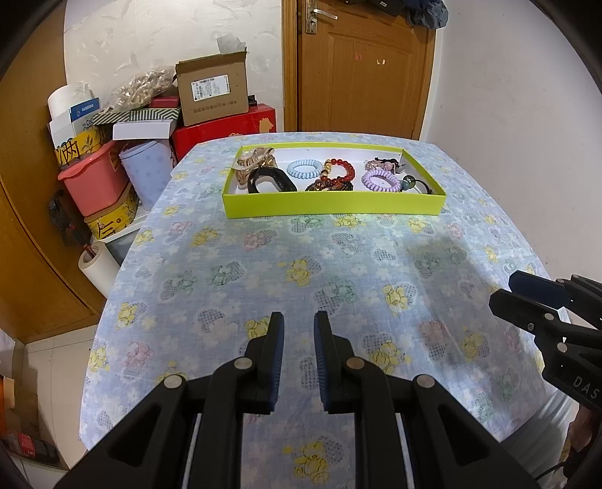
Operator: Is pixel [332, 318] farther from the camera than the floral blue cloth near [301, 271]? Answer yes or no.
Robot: No.
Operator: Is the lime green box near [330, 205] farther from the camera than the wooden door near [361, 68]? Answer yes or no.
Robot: No.
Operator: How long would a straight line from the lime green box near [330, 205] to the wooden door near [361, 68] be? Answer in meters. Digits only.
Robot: 1.029
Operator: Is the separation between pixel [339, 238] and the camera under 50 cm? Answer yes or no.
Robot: Yes.
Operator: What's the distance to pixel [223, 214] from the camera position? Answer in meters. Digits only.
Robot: 0.264
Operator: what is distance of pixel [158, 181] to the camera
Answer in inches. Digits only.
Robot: 26.0
